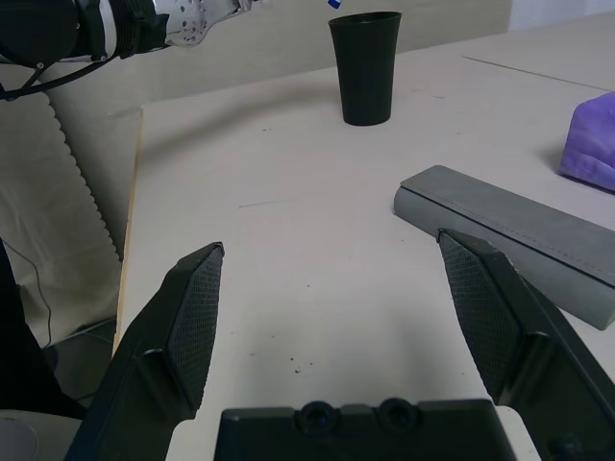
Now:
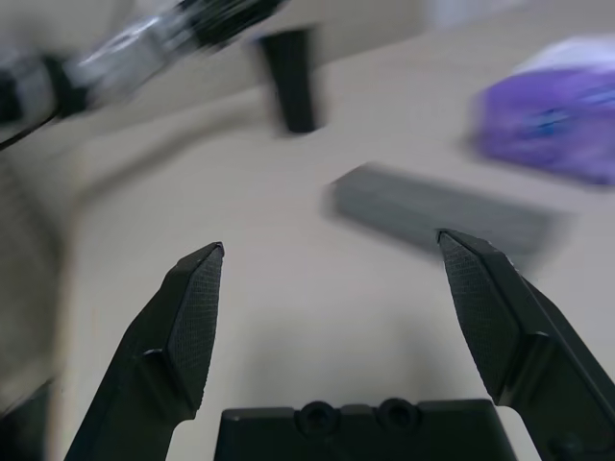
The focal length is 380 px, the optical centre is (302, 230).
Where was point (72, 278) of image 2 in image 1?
[133, 238]
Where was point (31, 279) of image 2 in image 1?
[81, 228]
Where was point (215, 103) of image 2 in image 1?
[280, 81]
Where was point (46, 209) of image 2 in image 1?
[103, 165]
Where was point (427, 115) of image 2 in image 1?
[503, 122]
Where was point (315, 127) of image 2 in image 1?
[382, 119]
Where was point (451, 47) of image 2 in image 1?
[535, 50]
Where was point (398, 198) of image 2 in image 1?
[472, 207]
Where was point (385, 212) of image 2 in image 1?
[457, 220]
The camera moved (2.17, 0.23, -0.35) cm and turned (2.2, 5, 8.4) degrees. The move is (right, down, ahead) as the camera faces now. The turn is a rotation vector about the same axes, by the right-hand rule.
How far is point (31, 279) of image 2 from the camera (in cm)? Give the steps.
In image 1: (81, 228)
Lens distortion: small
Corrected for the turn = (81, 228) rotated by (-2.2, -5, -8.4) degrees = (37, 280)
Shift in x = 37 - 31 = 6 px, too small to triangulate
Depth by eye ~ 103.0 cm
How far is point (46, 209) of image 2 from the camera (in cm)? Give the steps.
In image 1: (103, 165)
Lens distortion: small
Corrected for the turn = (103, 165) rotated by (-2.2, -5, -8.4) degrees = (53, 210)
Shift in x = 53 - 46 = 7 px, too small to triangulate
Depth by eye ~ 101.6 cm
